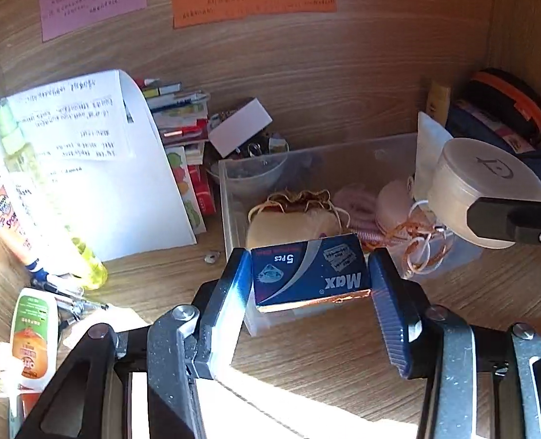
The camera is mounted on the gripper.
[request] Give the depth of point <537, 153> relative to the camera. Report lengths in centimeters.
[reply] Maybe 31.8 cm.
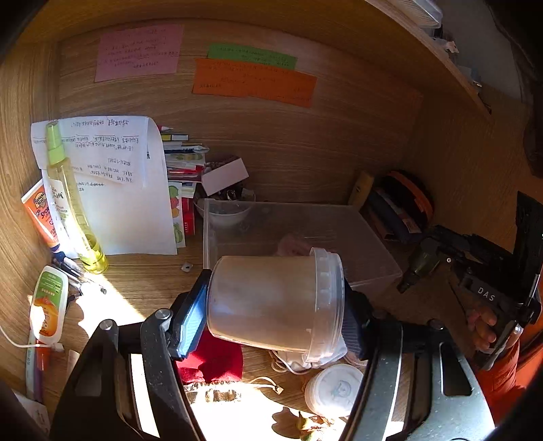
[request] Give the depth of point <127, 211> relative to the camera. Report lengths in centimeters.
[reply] Maybe 22.4 cm.
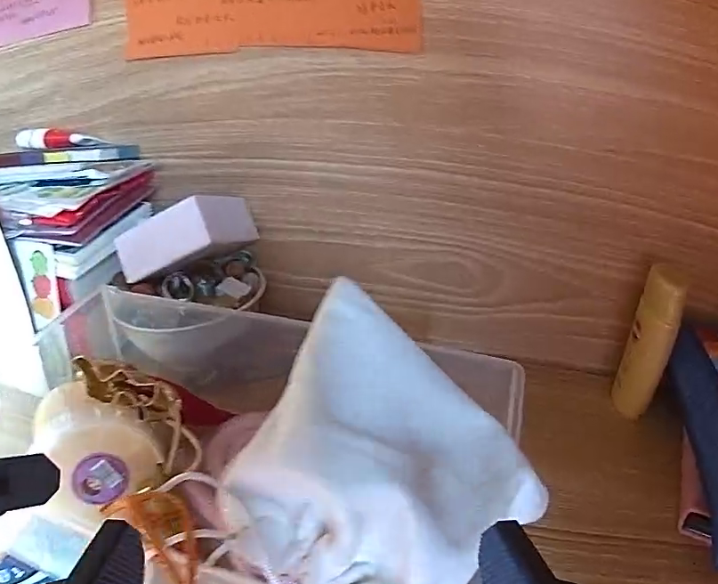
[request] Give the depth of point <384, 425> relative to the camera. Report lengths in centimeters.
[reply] Maybe 16.3 cm.
